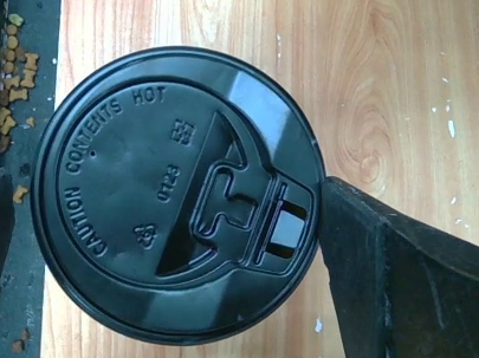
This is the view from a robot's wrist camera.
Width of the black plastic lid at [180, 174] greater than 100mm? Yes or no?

No

